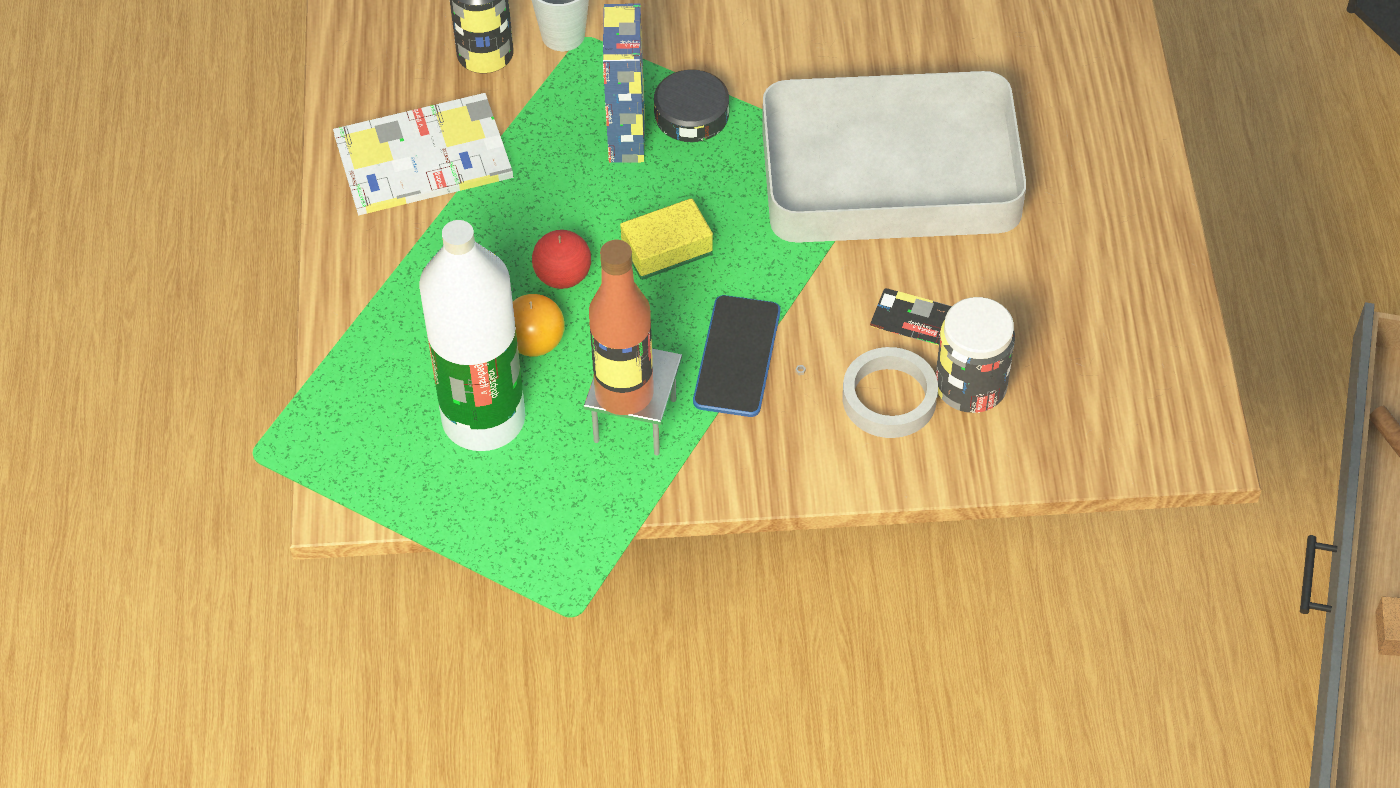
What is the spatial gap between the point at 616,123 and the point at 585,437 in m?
0.377

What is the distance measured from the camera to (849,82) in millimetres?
2906

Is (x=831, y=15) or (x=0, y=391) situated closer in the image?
(x=831, y=15)

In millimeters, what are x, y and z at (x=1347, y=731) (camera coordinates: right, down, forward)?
(741, 386, 2958)

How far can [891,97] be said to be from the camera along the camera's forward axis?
293.1 centimetres

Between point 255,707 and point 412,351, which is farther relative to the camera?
point 255,707

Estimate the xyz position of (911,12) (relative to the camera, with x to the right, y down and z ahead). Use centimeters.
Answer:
(24.8, -44.7, 302.9)

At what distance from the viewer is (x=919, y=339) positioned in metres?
2.761

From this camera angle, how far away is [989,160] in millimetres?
2894

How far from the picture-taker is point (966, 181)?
2.877 m

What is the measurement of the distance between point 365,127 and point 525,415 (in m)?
0.433

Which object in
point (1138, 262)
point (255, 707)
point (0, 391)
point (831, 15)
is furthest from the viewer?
point (0, 391)

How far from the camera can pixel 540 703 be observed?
328.8 cm

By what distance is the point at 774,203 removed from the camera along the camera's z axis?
280.2 cm

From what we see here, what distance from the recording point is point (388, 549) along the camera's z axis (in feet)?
8.658

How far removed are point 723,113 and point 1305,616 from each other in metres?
1.067

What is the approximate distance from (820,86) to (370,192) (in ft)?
1.698
